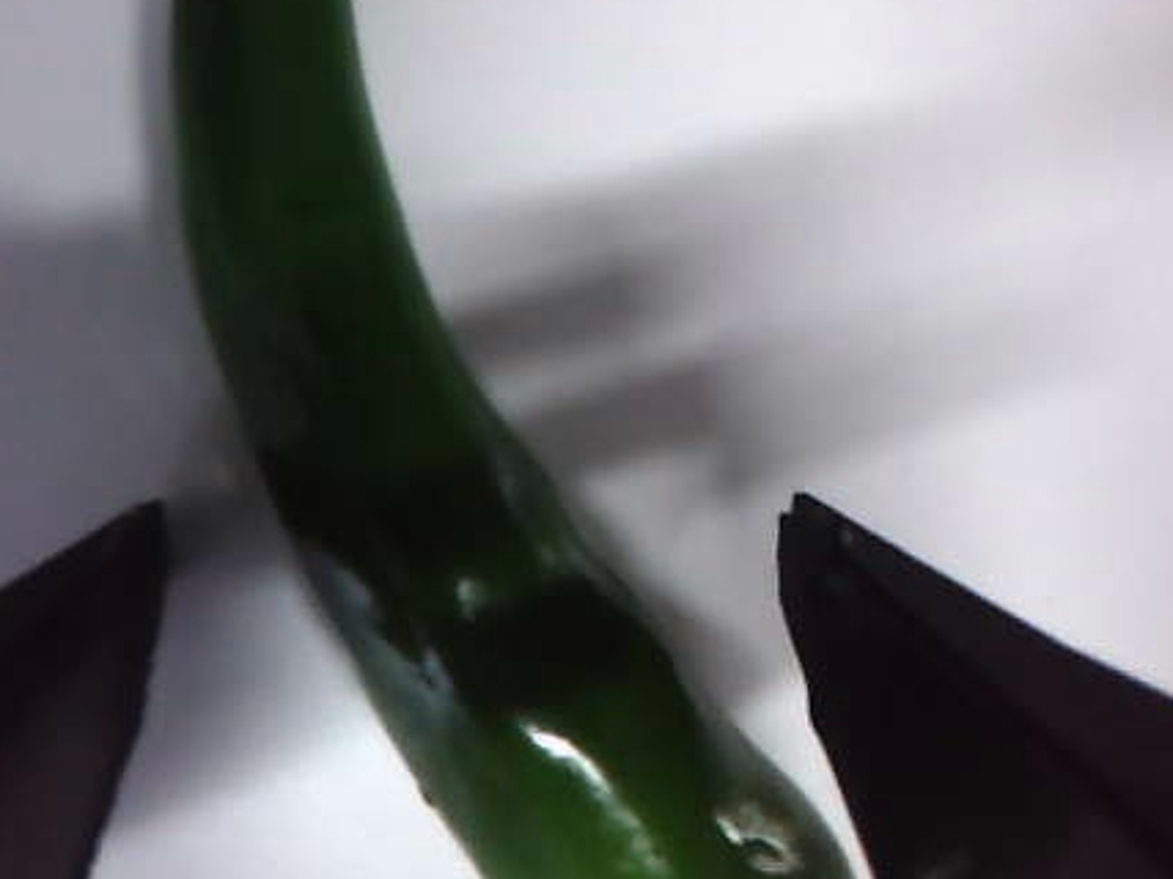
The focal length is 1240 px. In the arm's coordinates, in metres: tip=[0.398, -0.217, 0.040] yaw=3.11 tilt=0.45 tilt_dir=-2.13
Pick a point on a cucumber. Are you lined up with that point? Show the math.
Cucumber: pixel (396, 454)
Spot straight below the gripper: (474, 542)
Gap right in the picture ≈ -0.010 m
Gap up in the picture ≈ 0.011 m
Picture right, in the arm's axes = (cos(yaw), sin(yaw)) = (cos(3.11), sin(3.11)) = (-1.000, 0.032)
Picture up, in the arm's axes = (-sin(yaw), cos(yaw)) = (-0.032, -1.000)
Move = gap right × picture right + gap up × picture up = -0.010 × (-1.000, 0.032) + 0.011 × (-0.032, -1.000) = (0.010, -0.011) m
Target = tip + move = (0.398, -0.217) + (0.010, -0.011) = (0.408, -0.228) m
Distance to move = √(0.010² + (-0.011)²) = 0.015 m
Lined up (within 0.02 m)? 0.015 < 0.02, so yes
